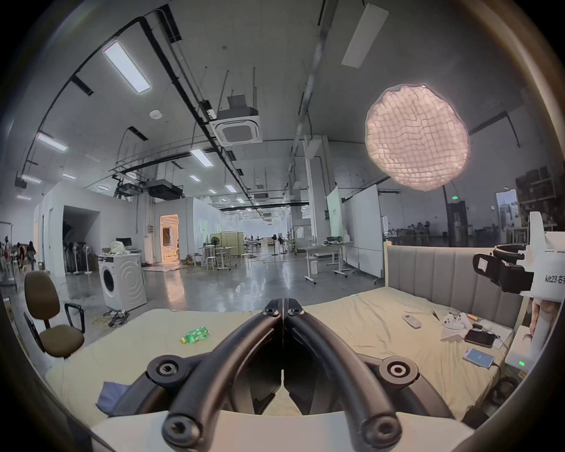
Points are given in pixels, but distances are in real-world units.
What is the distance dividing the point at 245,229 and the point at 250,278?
11.525 feet

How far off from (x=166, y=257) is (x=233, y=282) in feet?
15.274

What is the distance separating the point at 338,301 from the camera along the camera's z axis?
1129 millimetres

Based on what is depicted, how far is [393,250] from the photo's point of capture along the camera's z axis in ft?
3.756

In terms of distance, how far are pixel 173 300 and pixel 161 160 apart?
446.3 centimetres

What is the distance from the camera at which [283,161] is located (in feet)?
25.925

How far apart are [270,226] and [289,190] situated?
1959 millimetres

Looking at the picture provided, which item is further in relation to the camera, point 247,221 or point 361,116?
point 247,221

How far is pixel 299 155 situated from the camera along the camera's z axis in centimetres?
711.6

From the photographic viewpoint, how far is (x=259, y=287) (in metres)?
3.338

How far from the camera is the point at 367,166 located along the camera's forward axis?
7.503m

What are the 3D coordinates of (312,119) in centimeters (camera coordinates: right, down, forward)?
(109.1, -393.9, 527.9)

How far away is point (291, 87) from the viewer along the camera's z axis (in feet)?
12.214

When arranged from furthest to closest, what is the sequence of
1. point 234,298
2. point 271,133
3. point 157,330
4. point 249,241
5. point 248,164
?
point 248,164 → point 249,241 → point 271,133 → point 234,298 → point 157,330

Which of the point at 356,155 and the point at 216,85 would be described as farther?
the point at 356,155

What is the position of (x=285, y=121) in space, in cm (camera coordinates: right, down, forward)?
(10.0, -384.2, 532.5)

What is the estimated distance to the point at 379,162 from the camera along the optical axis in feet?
3.995

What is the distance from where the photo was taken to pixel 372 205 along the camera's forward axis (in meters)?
2.923

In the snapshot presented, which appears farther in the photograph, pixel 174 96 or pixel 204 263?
pixel 204 263

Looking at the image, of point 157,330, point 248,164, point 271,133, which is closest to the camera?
point 157,330

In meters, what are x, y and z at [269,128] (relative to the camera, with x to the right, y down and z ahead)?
(-0.491, -3.773, 5.720)

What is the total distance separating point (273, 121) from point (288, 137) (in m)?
1.166

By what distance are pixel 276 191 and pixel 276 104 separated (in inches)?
161.58
